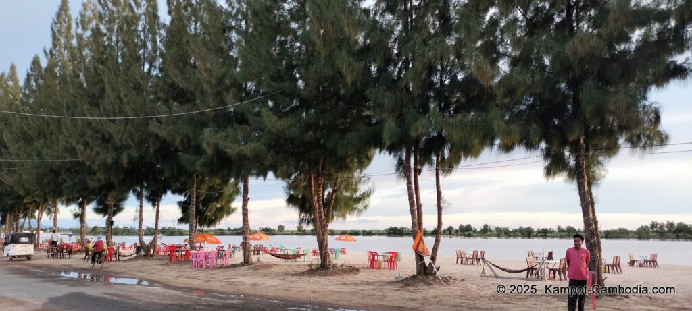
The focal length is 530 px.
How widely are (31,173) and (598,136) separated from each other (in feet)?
128

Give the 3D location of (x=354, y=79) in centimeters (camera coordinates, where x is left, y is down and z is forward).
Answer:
(-26, -233, 1609)

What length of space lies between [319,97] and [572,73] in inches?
341

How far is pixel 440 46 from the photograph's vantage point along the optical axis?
14.3 m

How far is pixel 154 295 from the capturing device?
1318 centimetres

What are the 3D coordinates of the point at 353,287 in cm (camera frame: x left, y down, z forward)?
(-21, 397, 1589)

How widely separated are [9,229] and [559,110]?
7689cm

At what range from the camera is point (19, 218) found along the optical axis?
58.4 meters

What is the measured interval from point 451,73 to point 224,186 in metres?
18.7

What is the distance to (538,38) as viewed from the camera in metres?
12.4

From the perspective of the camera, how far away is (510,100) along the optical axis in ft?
42.9

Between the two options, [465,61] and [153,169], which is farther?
[153,169]

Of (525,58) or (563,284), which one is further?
(563,284)

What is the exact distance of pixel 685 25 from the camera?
34.7ft

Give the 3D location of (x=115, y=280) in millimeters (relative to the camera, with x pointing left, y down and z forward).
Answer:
(7720, 4205, 17625)

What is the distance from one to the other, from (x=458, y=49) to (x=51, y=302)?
11.7 m

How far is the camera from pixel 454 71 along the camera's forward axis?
1545 centimetres

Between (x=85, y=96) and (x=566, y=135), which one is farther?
(x=85, y=96)

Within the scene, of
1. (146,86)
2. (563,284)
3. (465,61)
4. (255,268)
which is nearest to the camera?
(465,61)

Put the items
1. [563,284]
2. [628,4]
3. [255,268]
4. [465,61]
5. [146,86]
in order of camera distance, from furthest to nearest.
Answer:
[146,86]
[255,268]
[563,284]
[465,61]
[628,4]

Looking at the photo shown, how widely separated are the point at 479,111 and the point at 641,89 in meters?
3.77

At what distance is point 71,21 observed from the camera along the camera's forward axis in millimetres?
41062

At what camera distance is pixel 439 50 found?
14.3 metres
